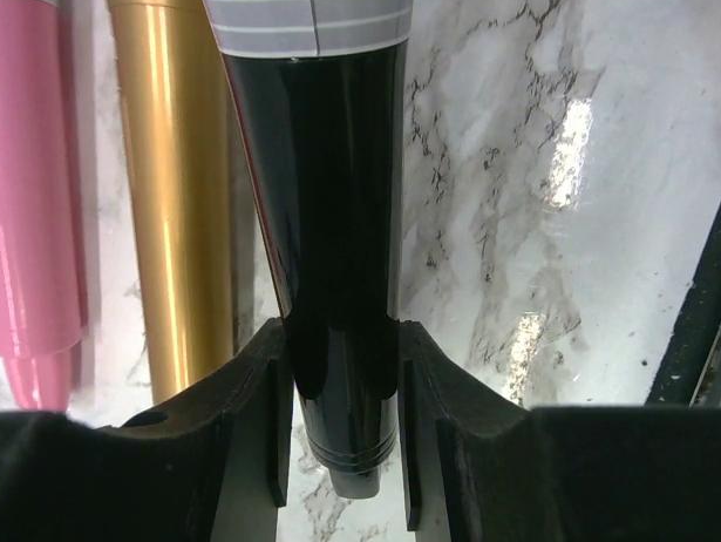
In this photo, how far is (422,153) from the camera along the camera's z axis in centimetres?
16.8

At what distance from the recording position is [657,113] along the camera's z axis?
152 mm

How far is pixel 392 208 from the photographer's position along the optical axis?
10.2cm

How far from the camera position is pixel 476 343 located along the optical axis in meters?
0.180

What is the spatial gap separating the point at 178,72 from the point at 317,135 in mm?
89

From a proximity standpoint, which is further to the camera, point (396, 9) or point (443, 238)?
point (443, 238)

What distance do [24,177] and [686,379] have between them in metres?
0.257

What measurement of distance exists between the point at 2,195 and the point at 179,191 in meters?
0.069

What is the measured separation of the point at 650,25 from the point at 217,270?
17.0 centimetres

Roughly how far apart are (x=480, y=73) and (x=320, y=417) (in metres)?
0.127

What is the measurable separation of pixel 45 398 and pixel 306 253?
167 mm

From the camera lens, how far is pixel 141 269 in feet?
0.552

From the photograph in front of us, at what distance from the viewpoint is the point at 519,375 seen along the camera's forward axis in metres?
0.180

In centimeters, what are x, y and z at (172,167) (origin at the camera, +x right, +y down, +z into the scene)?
(-6.3, -3.5, 15.4)

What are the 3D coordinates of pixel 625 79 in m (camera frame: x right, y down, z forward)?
(0.089, -0.065, 0.152)

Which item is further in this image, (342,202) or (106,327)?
(106,327)

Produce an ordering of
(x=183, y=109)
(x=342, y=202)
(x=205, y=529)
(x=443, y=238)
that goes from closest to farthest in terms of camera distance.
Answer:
(x=205, y=529), (x=342, y=202), (x=183, y=109), (x=443, y=238)

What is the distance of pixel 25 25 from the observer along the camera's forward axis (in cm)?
15.5

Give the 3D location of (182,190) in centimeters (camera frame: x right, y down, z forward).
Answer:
(-6.1, -2.7, 15.7)

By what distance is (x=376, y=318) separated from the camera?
11.6 centimetres

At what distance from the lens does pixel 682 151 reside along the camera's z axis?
0.154 metres

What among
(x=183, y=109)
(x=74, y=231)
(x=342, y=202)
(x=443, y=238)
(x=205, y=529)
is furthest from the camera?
(x=74, y=231)

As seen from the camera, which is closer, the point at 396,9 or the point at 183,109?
the point at 396,9
